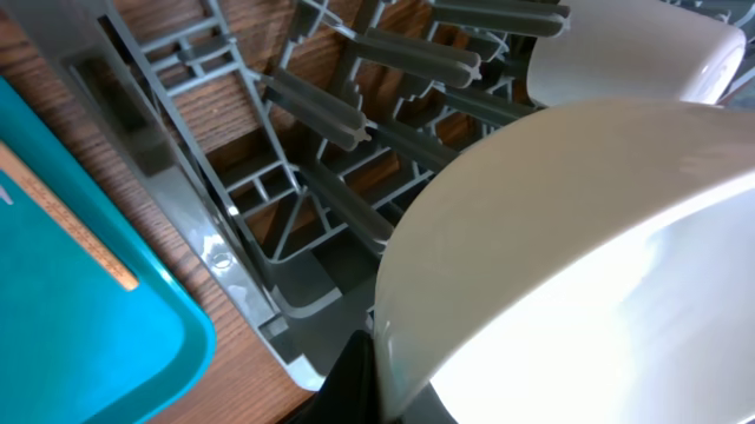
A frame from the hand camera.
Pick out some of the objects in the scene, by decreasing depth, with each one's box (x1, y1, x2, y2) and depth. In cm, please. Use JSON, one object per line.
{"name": "gray dish rack", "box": [0, 0, 570, 390], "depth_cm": 24.1}
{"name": "blue tray", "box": [0, 78, 215, 423], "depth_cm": 20.1}
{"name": "white cup", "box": [527, 0, 747, 106], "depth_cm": 19.3}
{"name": "wooden stick", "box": [0, 141, 138, 291], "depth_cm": 17.0}
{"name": "white cup", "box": [375, 99, 755, 424], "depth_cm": 5.5}

